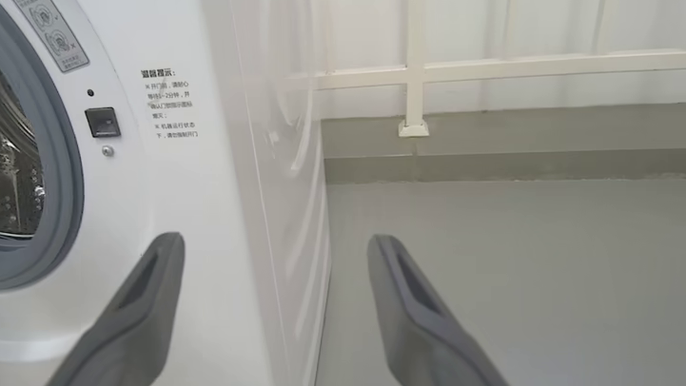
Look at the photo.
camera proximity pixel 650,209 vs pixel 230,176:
pixel 230,176
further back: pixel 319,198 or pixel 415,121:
pixel 415,121
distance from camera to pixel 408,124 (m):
1.254
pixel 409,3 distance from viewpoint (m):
1.123
